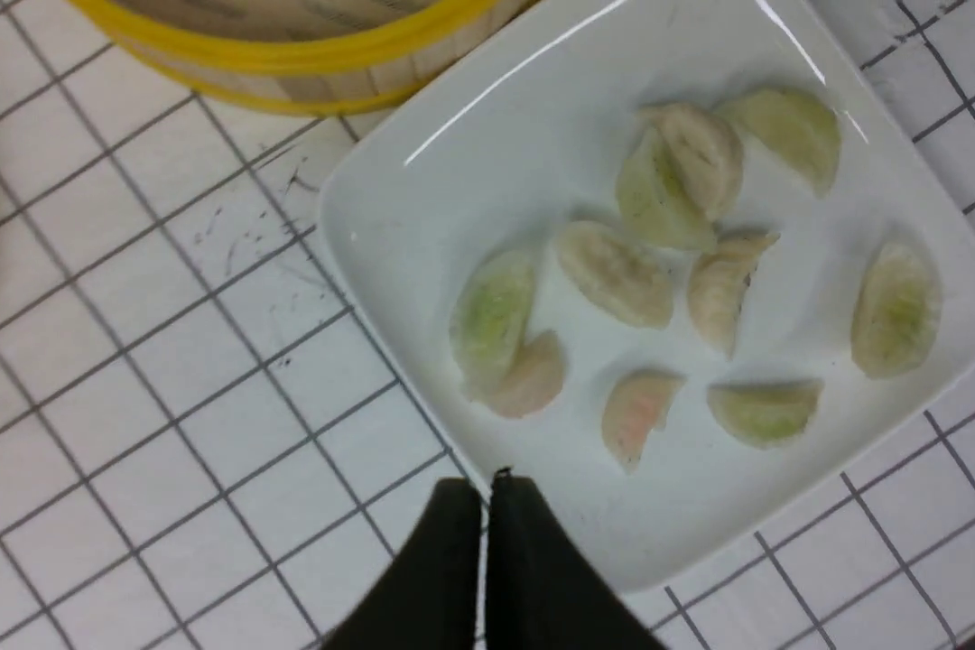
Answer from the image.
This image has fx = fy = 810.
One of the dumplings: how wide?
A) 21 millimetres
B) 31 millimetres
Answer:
B
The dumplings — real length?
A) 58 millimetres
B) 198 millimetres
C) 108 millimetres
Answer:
A
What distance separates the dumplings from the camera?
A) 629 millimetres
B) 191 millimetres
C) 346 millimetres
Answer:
C
